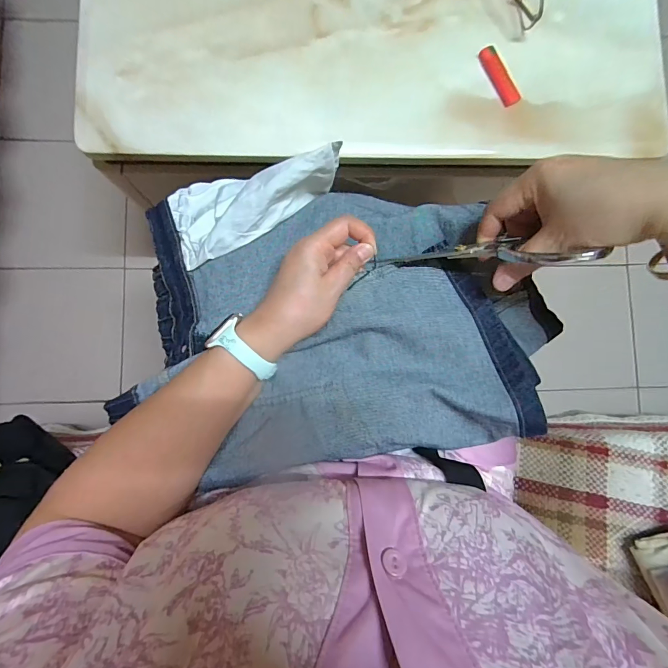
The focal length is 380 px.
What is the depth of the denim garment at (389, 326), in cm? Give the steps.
Endpoints: (103, 407), (541, 407)
True span ≈ 41.2 cm
Span in pixels = 541 - 103 = 438 px
Distance = focal length * true span / span in pixels = 380 * 41.2 / 438 = 35.7 cm
